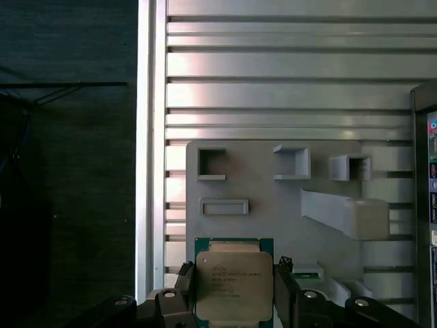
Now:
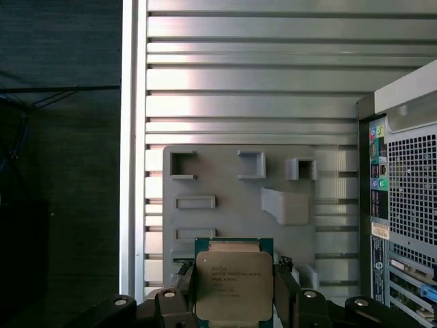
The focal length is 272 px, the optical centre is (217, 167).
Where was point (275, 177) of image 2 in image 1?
[317, 178]
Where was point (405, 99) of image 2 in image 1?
out of view
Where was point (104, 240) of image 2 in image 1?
[109, 243]
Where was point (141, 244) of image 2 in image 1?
[160, 256]
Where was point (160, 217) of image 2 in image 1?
[183, 225]
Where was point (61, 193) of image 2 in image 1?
[64, 194]
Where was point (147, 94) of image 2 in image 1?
[167, 82]
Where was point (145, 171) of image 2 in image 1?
[165, 171]
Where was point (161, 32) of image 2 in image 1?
[183, 10]
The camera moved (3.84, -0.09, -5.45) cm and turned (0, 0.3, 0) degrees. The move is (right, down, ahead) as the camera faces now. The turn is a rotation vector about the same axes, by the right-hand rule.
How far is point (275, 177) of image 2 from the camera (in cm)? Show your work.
Match in image 1: (317, 178)
Lens distortion: small
Without the rotation = (317, 178) rotated by (0, -0.3, 0) degrees = (315, 178)
Shift in x = 315 - 275 = 40 px
Pixels from centre = 315 - 217 = 98 px
Depth = (focal length · move right - pixels from centre · move ahead) / shift = (272 · 3.84 - 98 · (-5.45)) / 40 = (1044.48 - (-534.1)) / 40 = 1578.58 / 40 = 39.5 cm
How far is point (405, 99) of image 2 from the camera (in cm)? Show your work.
Match in image 1: out of view, so can't triangulate
Depth ≈ 28.6 cm
